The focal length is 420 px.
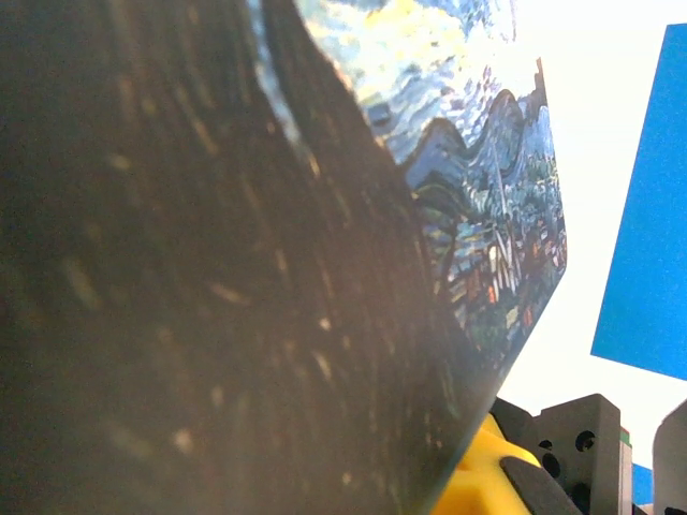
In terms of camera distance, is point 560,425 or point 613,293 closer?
point 560,425

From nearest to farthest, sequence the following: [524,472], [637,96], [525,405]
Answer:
[524,472]
[637,96]
[525,405]

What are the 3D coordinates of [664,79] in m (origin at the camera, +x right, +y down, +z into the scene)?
(0.384, -0.212, 0.500)

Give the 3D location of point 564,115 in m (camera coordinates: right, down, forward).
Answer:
(0.291, -0.187, 0.553)

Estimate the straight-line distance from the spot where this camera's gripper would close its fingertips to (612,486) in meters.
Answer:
0.079

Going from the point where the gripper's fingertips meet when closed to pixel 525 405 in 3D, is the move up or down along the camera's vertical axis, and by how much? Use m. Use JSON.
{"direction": "down", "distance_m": 0.182}

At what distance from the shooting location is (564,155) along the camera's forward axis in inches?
21.90

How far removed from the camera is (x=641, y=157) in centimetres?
51.6

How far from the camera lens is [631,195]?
0.523 metres

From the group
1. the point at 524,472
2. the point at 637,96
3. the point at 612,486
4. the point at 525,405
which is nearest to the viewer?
the point at 524,472

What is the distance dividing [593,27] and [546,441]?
0.590 meters

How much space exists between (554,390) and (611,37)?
47.0cm

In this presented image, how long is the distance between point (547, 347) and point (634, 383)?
10.9cm

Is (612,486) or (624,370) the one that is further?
(624,370)

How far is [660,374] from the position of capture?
1.717ft

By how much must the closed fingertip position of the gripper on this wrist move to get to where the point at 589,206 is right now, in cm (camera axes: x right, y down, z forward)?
(31.9, -10.1, 45.3)

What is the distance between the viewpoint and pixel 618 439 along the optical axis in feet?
0.391

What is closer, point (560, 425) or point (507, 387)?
point (560, 425)

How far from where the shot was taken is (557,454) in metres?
0.124

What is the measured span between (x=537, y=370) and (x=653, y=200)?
269 mm

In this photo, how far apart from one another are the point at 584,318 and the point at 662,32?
359mm

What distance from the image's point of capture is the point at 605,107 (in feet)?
1.739

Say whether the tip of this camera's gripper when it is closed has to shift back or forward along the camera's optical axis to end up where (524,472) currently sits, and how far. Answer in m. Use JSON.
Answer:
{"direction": "back", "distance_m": 0.034}

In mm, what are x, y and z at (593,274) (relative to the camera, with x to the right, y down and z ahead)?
(327, 23, 551)

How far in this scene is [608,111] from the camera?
0.529 meters

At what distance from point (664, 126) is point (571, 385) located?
35.1 cm

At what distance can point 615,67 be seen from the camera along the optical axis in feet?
1.714
